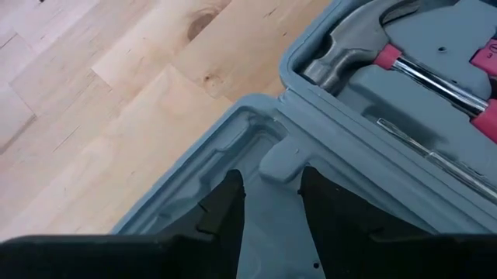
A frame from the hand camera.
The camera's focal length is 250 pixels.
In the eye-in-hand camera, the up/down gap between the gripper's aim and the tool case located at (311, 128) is 24 millimetres up.
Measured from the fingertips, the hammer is 79 millimetres away.
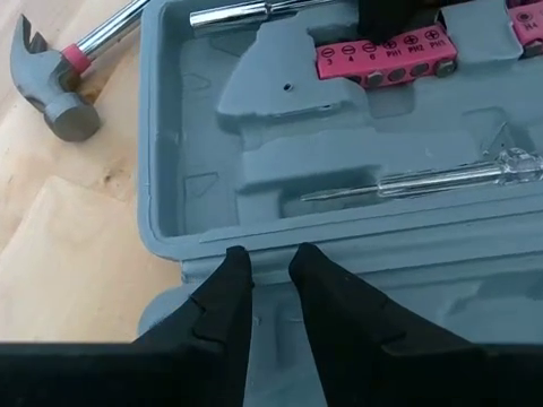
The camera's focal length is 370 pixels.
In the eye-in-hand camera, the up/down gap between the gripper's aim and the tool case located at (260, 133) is 34 millimetres up.
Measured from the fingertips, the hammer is 133 millimetres away.
